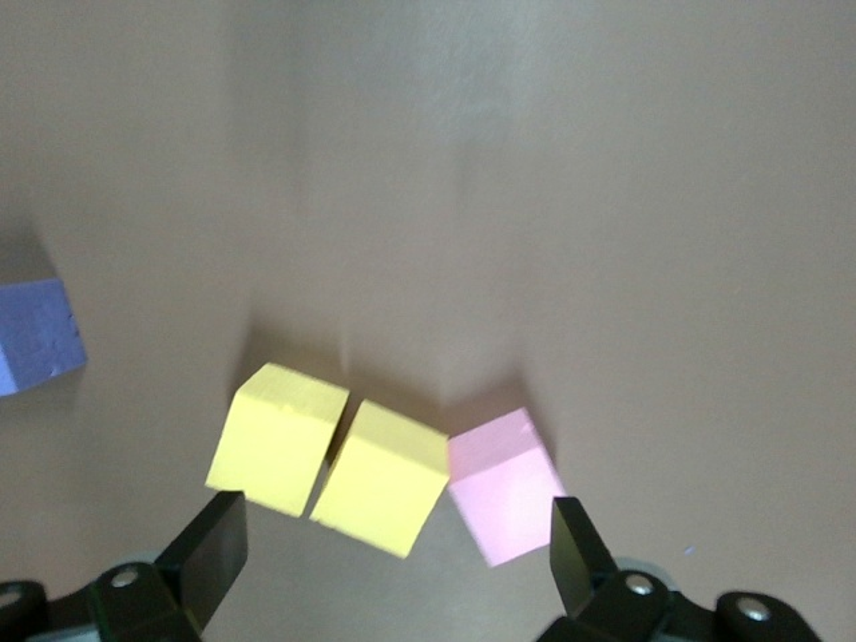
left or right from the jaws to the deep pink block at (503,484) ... right
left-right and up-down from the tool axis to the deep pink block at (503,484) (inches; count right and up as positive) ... [2.0, -1.7]
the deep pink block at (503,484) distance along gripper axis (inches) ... 5.3
